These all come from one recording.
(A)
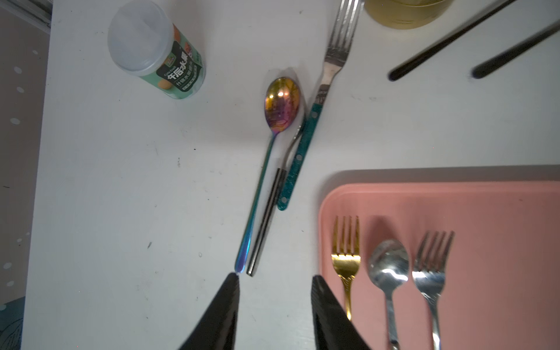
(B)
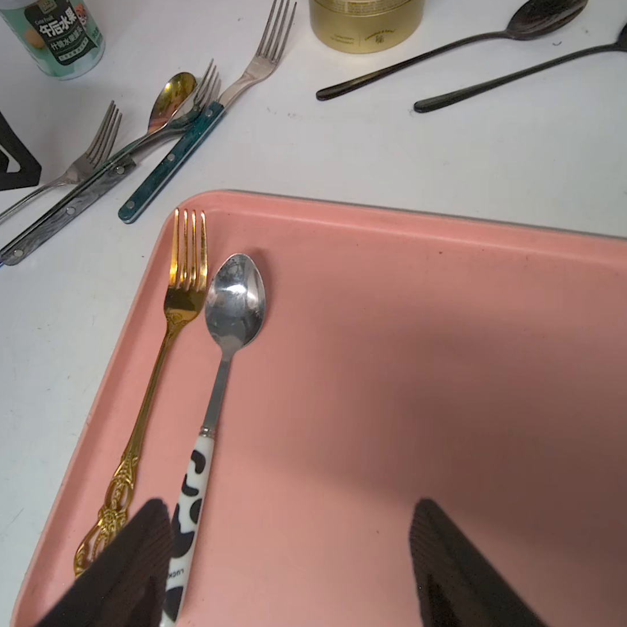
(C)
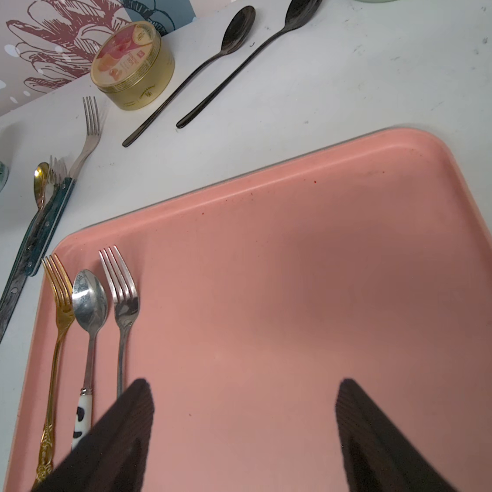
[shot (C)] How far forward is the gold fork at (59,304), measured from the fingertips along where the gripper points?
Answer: Approx. 6.5 in.
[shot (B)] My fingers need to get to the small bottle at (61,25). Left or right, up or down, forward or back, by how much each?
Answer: Travel 7.6 in to the left, 5.3 in up and 12.5 in forward.
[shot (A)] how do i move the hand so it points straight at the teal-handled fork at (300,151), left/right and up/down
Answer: The offset is 1.0 in to the right and 0.4 in up.
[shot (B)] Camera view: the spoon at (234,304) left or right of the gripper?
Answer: Left, that's it.
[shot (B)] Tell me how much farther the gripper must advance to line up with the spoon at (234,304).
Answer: 5.6 in.
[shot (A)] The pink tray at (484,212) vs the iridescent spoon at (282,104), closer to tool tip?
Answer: The iridescent spoon is the closer one.
